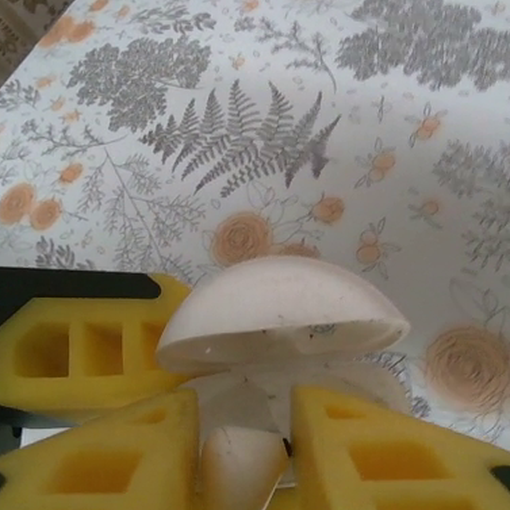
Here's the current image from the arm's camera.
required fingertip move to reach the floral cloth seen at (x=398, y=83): Right by 0.106 meters, up by 0.001 meters, forward by 0.278 meters.
